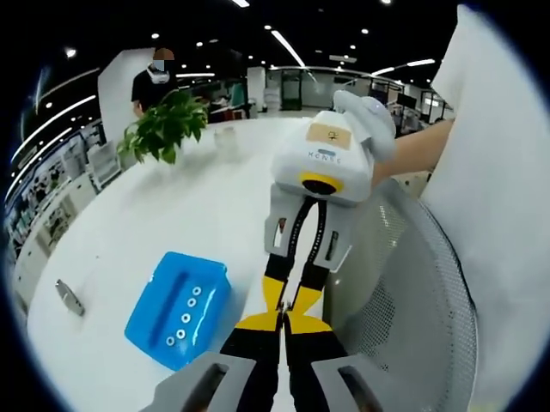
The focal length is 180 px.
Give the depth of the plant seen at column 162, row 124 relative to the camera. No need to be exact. 419 millimetres
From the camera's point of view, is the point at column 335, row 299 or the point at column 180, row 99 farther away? the point at column 180, row 99
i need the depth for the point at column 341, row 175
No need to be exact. 94 millimetres
